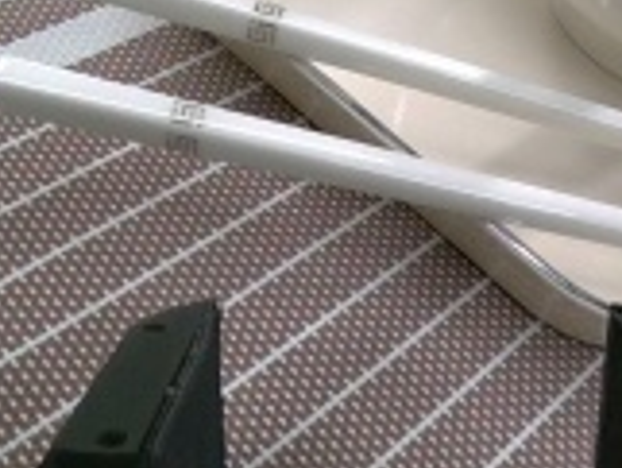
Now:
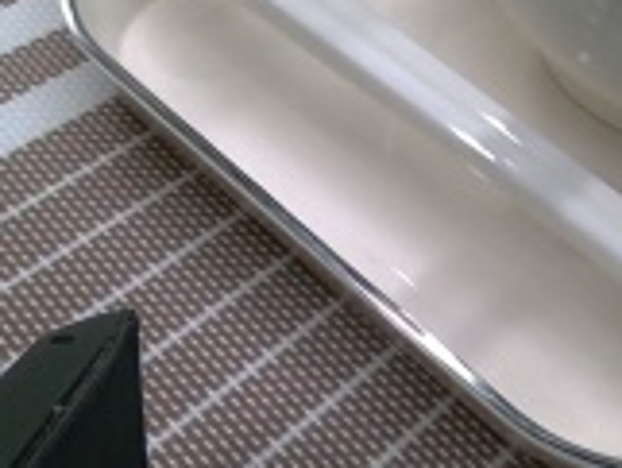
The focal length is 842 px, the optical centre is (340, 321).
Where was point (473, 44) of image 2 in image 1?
[495, 0]
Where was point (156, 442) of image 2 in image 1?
[238, 297]
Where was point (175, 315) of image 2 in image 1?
[249, 197]
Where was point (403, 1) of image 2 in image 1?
out of view
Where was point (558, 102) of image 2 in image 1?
[568, 53]
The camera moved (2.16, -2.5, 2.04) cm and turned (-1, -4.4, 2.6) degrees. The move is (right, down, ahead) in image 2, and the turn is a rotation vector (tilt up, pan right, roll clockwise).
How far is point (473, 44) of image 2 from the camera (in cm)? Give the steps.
Match in image 1: (495, 0)
Lens distortion: small
Without the rotation = (495, 0) rotated by (1, 4.4, -2.6) degrees = (549, -31)
Shift in x = 549 - 473 = 76 px
Pixels from centre = 549 - 340 = 209 px
Depth = (focal length * move right - pixels from centre * move ahead) / shift = (842 * 2.16 - 209 * 2.04) / 76 = (1818.72 - 426.36) / 76 = 1392.36 / 76 = 18.3 cm
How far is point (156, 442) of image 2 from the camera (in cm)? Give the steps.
Match in image 1: (238, 297)
Lens distortion: small
Without the rotation = (238, 297) rotated by (1, 4.4, -2.6) degrees = (302, 286)
Shift in y = 286 - 442 = -156 px
Pixels from centre = 286 - 321 = -35 px
Depth = (focal length * move down - pixels from centre * move ahead) / shift = (842 * (-2.5) - (-35) * 2.04) / (-156) = (-2105 - (-71.4)) / (-156) = -2033.6 / (-156) = 13.0 cm
